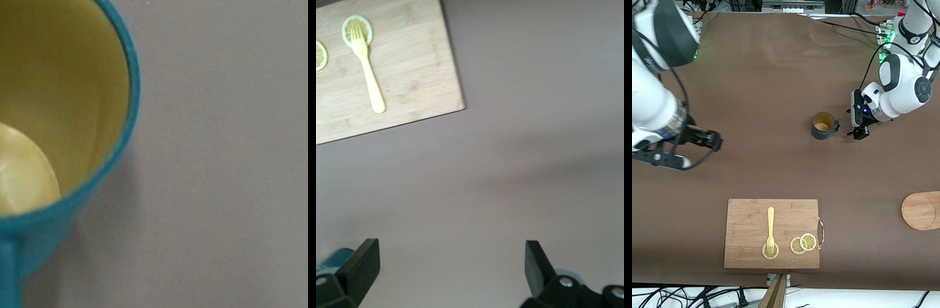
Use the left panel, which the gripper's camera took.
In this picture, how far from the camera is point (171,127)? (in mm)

Approximately 265mm.

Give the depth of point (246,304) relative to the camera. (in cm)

Approximately 24.0cm.

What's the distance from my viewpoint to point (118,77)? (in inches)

Approximately 6.4in.

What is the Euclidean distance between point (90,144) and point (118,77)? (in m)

Approximately 0.037m.

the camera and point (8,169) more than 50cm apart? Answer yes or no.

No.

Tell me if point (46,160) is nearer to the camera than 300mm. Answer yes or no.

Yes.

